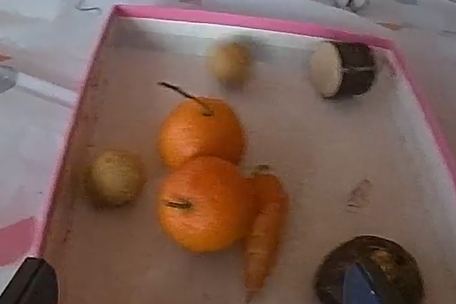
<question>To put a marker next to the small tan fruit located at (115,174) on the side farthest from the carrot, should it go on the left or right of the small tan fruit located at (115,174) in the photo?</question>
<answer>Left</answer>
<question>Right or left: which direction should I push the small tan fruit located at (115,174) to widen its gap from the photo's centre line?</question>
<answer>Left</answer>
